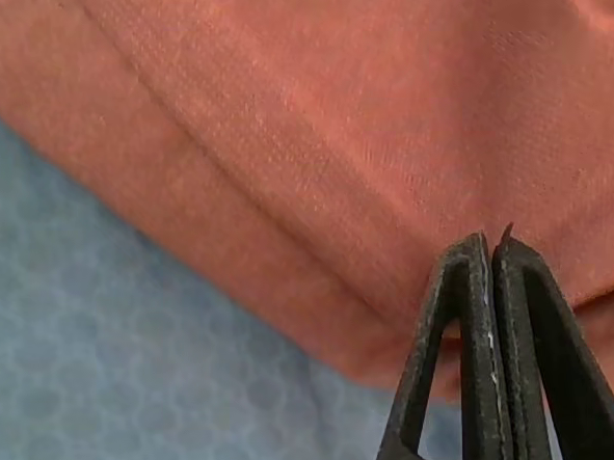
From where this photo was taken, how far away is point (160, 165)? 5.3 inches.
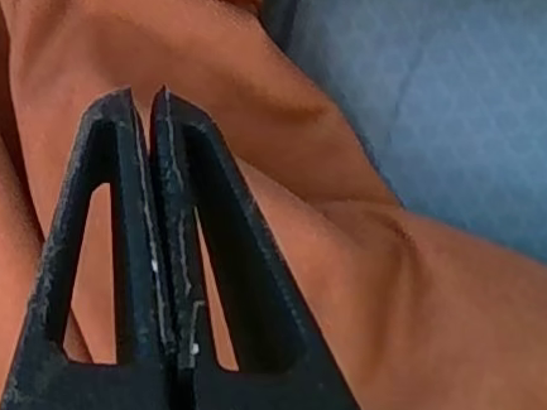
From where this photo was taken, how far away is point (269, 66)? 10.1 inches.
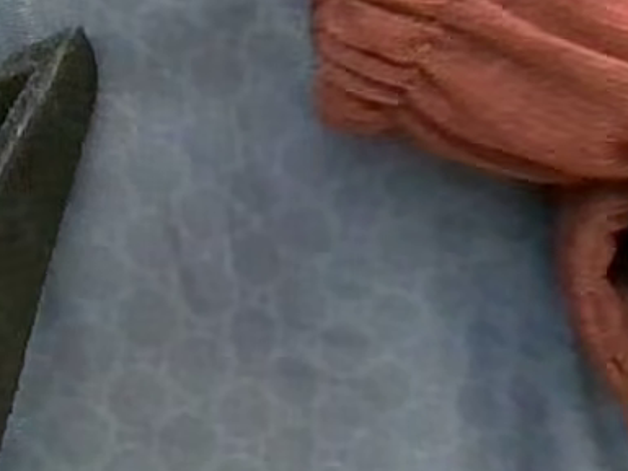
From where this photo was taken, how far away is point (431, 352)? 5.5 inches.
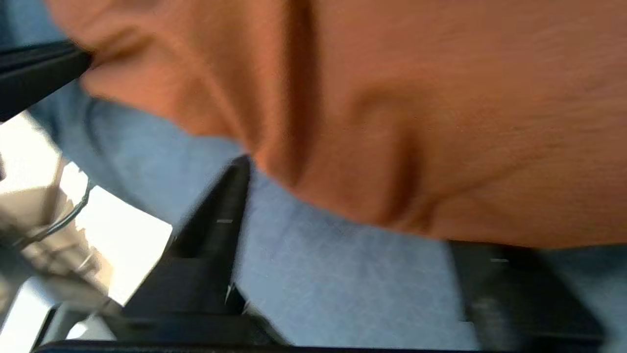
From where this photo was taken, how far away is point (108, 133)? 8.2 inches.
